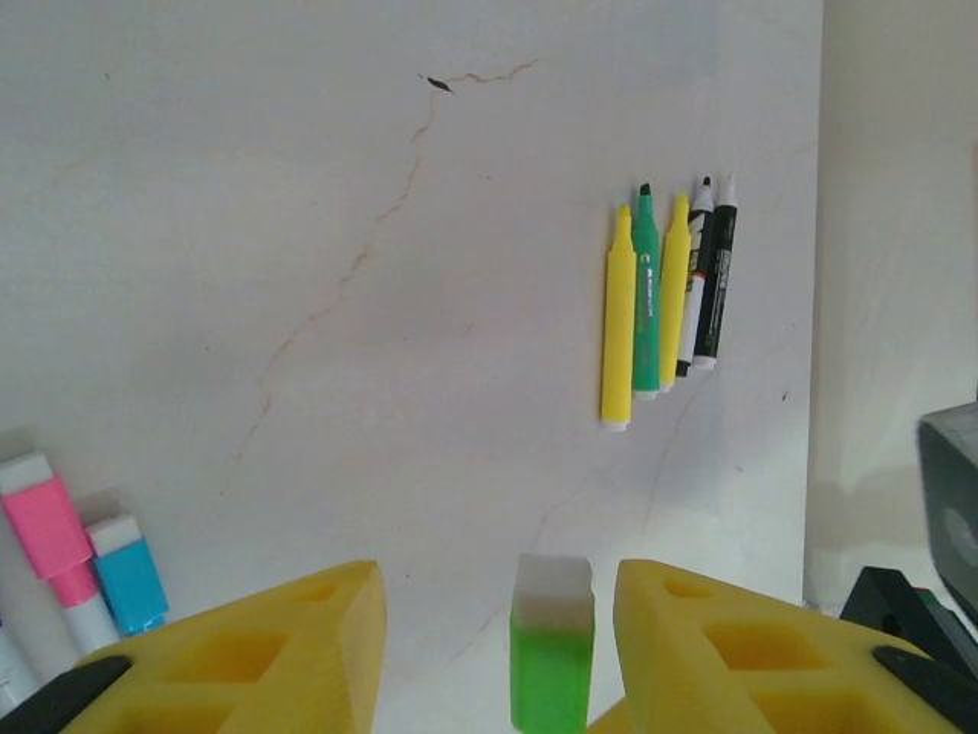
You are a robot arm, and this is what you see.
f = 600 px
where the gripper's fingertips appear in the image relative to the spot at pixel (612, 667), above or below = Above
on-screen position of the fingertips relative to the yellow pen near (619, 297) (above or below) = Below
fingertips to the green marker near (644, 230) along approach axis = 269 mm
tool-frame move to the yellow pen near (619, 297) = Right 67 mm, down 36 mm and forward 242 mm
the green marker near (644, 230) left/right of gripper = Right
